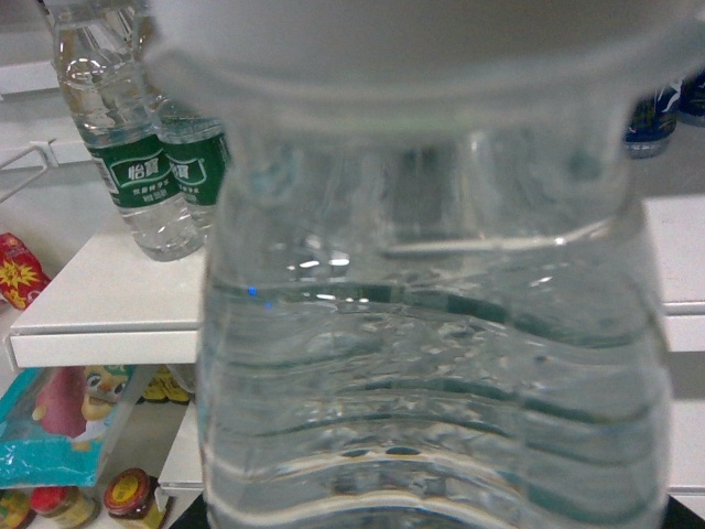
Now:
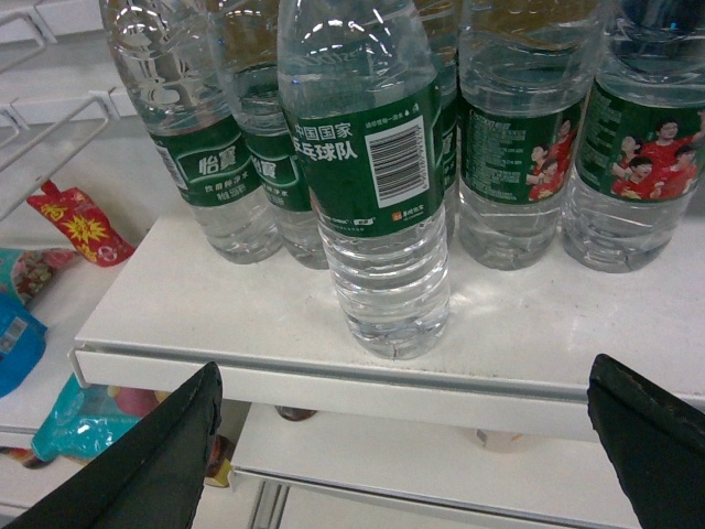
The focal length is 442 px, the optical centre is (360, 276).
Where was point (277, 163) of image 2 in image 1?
[189, 165]
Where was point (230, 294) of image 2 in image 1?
[154, 283]
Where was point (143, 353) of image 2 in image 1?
[75, 331]
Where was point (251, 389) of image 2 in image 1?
[169, 350]
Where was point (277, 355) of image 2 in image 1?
[190, 318]
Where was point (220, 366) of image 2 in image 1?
[143, 332]
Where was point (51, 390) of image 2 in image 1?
out of view
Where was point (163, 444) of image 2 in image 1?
on the gripper
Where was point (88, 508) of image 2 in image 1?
on the gripper
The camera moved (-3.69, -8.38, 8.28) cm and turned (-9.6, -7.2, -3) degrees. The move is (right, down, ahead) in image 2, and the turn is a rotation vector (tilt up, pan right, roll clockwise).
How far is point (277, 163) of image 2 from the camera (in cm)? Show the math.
In image 1: (189, 165)
Lens distortion: small
With the camera's turn undone = (189, 165) rotated by (9.6, 7.2, 3) degrees = (250, 80)
Parallax in y = 80 - 163 = -83 px
Pixels from centre = 80 - 276 = -196 px
Depth = (focal length * move down - pixels from centre * move ahead) / parallax = (442 * (-8.38) - (-196) * 8.28) / (-83) = (-3703.96 - (-1622.88)) / (-83) = -2081.08 / (-83) = 25.1 cm
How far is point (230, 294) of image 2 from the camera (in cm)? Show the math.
In image 1: (154, 283)
Lens distortion: small
With the camera's turn undone = (154, 283) rotated by (9.6, 7.2, 3) degrees = (218, 201)
Parallax in y = 201 - 294 = -93 px
Pixels from centre = 201 - 276 = -75 px
Depth = (focal length * move down - pixels from centre * move ahead) / parallax = (442 * (-8.38) - (-75) * 8.28) / (-93) = (-3703.96 - (-621)) / (-93) = -3082.96 / (-93) = 33.2 cm
